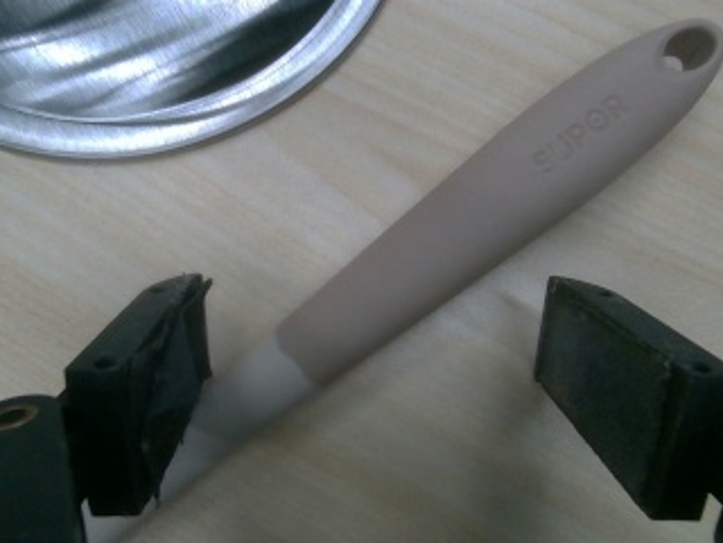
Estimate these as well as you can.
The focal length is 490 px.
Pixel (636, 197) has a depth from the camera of 12.1 cm.
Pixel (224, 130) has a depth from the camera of 11.5 cm.
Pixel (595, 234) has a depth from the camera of 11.8 cm.
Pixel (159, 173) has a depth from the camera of 11.4 cm.
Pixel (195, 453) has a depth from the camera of 10.2 cm.
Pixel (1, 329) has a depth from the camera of 10.6 cm.
